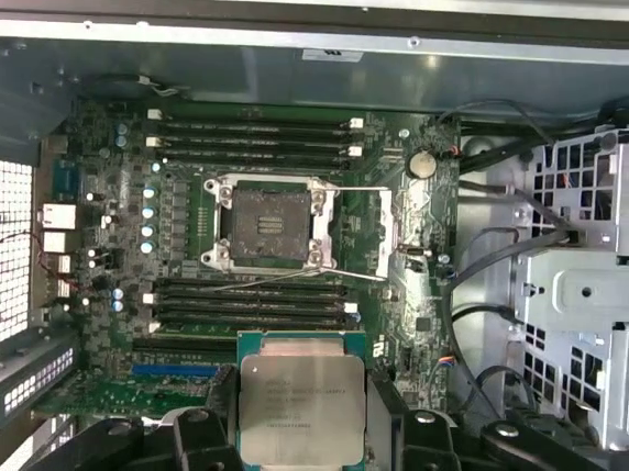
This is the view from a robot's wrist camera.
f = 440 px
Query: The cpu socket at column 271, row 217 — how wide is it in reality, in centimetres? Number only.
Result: 8.5
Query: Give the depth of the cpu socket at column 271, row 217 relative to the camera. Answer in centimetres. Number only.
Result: 33.2
